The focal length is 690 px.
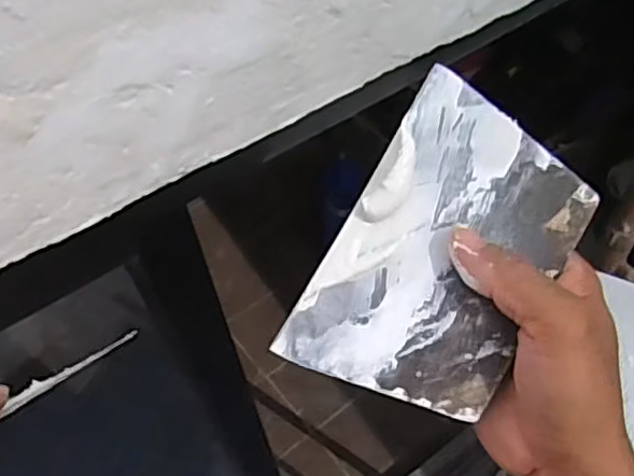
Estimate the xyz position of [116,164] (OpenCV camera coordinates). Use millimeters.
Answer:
(-118, -43, 442)

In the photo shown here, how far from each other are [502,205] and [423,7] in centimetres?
26.4

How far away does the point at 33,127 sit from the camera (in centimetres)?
39.3

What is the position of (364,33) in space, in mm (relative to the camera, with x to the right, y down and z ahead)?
(36, -143, 499)

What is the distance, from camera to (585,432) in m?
0.26

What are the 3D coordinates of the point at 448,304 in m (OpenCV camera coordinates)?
(0.058, 0.029, 0.296)

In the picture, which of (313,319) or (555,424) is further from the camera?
(313,319)

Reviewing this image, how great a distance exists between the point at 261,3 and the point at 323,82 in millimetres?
95

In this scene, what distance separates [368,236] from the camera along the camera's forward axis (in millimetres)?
303

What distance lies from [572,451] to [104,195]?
1.061ft

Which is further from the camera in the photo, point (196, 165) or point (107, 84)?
point (196, 165)

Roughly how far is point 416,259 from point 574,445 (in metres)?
0.10

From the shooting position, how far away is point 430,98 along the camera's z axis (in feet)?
1.02

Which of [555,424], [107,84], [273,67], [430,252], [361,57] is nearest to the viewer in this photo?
[555,424]

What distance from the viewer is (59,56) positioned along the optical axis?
37.4 centimetres

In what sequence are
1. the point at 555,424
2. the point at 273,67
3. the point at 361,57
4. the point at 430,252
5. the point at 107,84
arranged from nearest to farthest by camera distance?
the point at 555,424 → the point at 430,252 → the point at 107,84 → the point at 273,67 → the point at 361,57

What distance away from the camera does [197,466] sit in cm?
243.0

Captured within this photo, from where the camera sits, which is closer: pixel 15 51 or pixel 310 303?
pixel 310 303

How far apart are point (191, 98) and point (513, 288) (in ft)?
0.83

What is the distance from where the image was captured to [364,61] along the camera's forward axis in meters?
0.52

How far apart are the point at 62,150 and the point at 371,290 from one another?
210mm

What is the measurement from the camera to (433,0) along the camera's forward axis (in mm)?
514

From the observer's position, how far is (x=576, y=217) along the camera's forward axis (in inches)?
11.58
